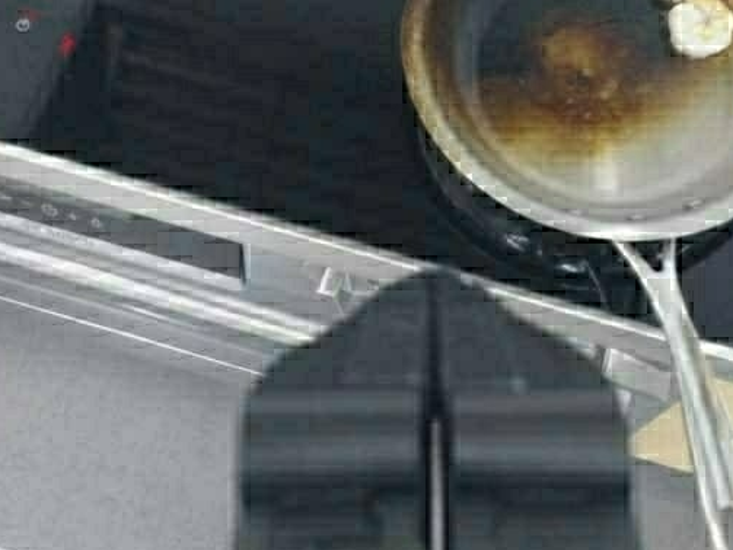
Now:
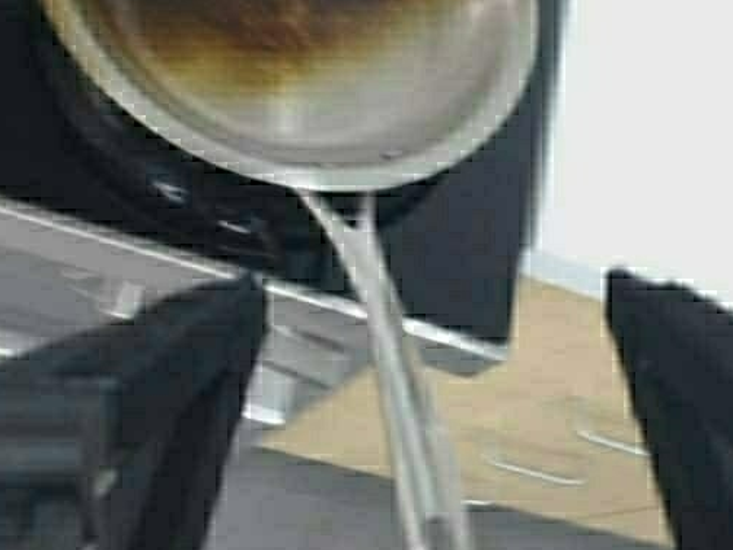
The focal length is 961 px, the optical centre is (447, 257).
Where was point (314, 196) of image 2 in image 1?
[625, 245]
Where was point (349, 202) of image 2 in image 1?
[655, 248]
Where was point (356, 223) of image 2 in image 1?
[660, 266]
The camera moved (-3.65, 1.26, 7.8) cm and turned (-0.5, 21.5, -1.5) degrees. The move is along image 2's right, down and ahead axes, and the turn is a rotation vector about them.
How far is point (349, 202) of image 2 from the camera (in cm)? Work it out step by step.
Same point in image 1: (655, 248)
Lens distortion: small
Corrected for the turn = (655, 248) rotated by (0.5, -21.5, 1.5) degrees = (290, 240)
Disparity in x = 290 - 349 = -59 px
Pixels from centre = 290 - 447 = -157 px
Depth = (focal length · move right - pixels from centre · move ahead) / disparity = (961 · (-3.65) - (-157) · 7.8) / (-59) = (-3507.65 - (-1224.6)) / (-59) = -2283.05 / (-59) = 38.7 cm
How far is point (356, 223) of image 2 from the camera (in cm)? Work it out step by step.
Same point in image 1: (660, 266)
Lens distortion: small
Corrected for the turn = (660, 266) rotated by (0.5, -21.5, 1.5) degrees = (295, 258)
Disparity in x = 295 - 356 = -61 px
Pixels from centre = 295 - 447 = -152 px
Depth = (focal length · move right - pixels from centre · move ahead) / disparity = (961 · (-3.65) - (-152) · 7.8) / (-61) = (-3507.65 - (-1185.6)) / (-61) = -2322.05 / (-61) = 38.1 cm
